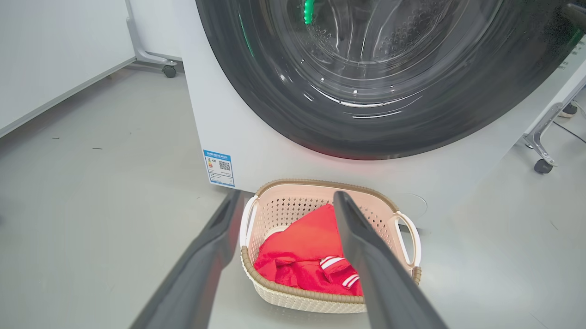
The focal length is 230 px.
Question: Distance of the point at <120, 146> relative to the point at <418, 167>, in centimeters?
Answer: 71.8 centimeters

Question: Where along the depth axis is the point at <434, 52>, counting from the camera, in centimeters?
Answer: 32.6 centimeters

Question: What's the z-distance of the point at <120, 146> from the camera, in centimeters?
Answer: 60.1 centimeters

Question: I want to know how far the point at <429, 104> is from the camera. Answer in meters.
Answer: 0.332 meters

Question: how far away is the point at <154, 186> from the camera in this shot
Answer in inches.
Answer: 20.8 inches

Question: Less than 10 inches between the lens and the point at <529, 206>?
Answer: no

